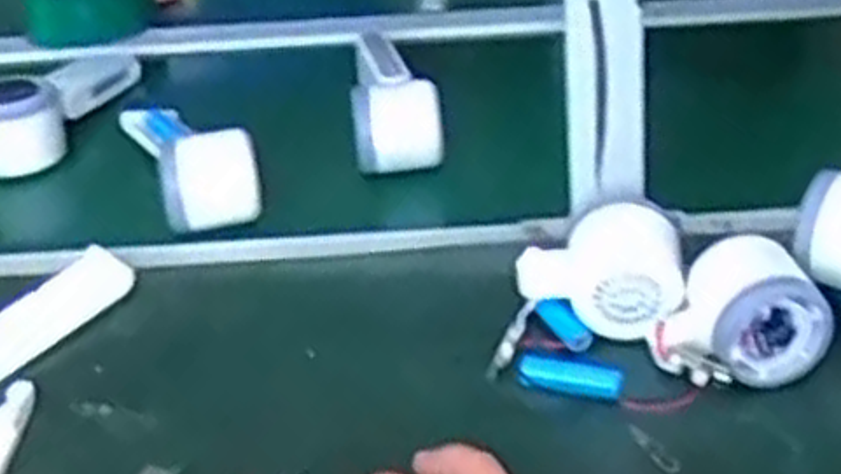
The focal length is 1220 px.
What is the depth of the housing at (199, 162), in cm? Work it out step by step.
Edges: (125, 135), (250, 135)
Physical size ≈ 8.2 cm
Size in pixels = 250 − 125 = 125 px
Depth = focal length × physical size ÷ size in pixels = 1220 × 8.2 ÷ 125 = 80.0 cm
